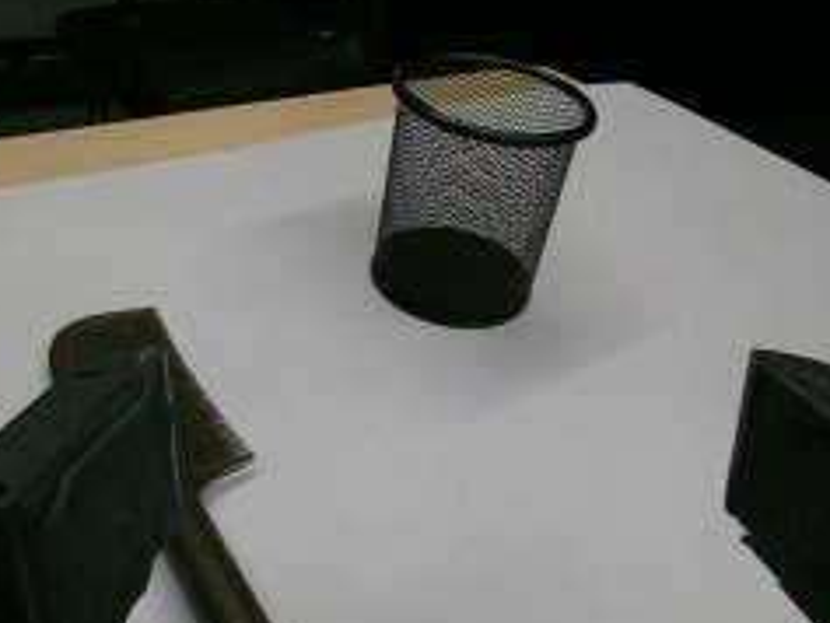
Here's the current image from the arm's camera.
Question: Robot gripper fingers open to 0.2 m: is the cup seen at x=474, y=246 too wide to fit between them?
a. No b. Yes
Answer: a

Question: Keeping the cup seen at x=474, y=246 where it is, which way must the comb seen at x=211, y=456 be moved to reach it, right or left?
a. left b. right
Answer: b

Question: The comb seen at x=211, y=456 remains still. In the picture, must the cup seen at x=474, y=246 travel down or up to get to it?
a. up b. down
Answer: b

